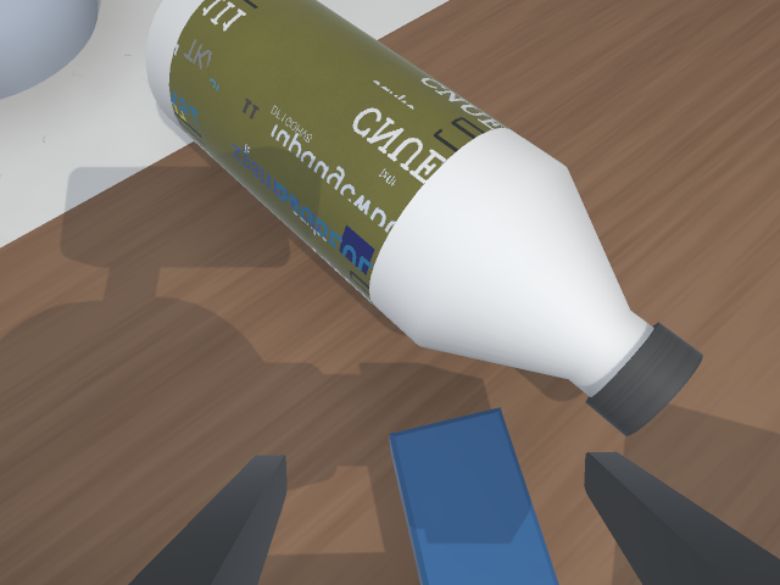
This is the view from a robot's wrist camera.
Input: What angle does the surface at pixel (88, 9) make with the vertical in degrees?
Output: 25 deg
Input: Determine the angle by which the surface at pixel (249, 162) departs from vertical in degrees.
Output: 19 deg
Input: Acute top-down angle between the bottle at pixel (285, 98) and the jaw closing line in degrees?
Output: 46 deg
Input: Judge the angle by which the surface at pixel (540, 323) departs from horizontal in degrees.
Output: 50 deg
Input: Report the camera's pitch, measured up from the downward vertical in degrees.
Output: 27 deg
